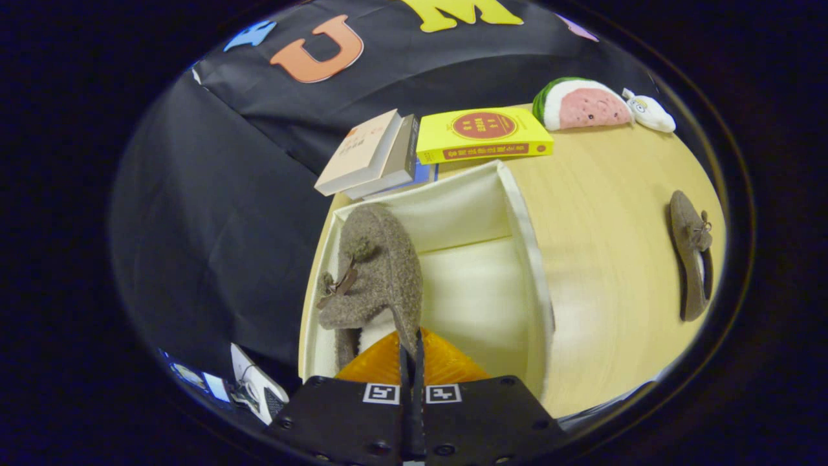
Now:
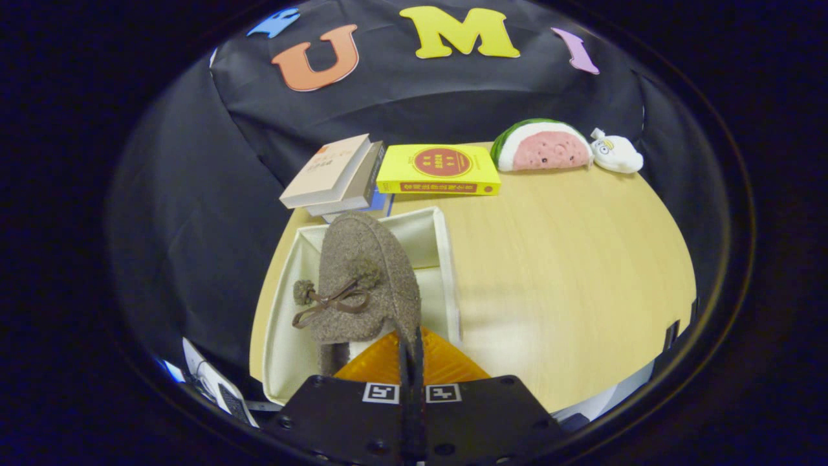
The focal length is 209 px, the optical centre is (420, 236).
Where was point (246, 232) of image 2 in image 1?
[287, 228]
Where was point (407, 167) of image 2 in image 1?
[447, 133]
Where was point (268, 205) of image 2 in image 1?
[307, 198]
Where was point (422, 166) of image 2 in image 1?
[463, 130]
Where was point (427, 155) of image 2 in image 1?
[466, 120]
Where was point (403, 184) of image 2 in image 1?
[446, 152]
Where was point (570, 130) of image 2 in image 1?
[604, 88]
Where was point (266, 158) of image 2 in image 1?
[295, 153]
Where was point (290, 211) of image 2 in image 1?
[328, 198]
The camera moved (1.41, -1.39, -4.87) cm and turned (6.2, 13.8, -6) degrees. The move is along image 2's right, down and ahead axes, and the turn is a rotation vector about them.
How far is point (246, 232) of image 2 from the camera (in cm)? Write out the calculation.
Match in image 1: (287, 228)
Lens distortion: too large to triangulate
Estimated depth ~ 66.1 cm
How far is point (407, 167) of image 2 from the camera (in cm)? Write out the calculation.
Match in image 1: (447, 133)
Lens distortion: too large to triangulate
Estimated depth ~ 45.5 cm
